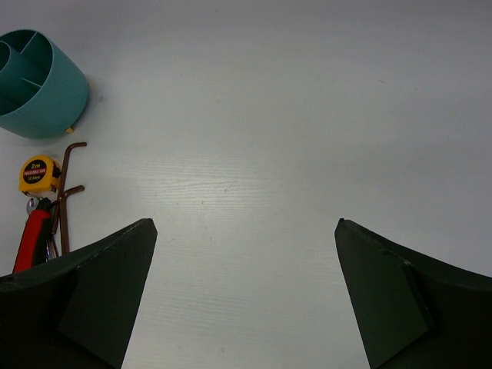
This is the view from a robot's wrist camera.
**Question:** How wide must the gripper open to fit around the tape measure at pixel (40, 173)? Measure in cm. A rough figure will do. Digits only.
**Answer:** 6

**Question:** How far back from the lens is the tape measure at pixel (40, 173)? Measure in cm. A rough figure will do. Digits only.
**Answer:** 45

